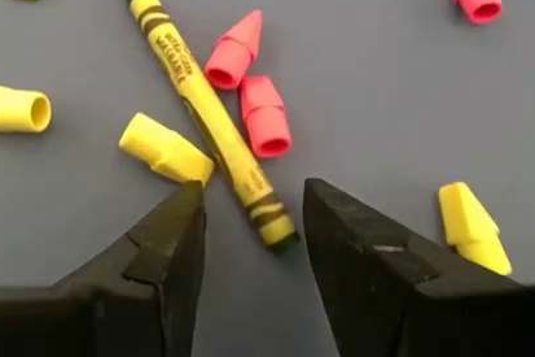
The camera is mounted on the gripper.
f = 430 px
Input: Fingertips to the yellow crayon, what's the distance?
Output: Measured at the fingertips, my distance to the yellow crayon is 2.6 cm.
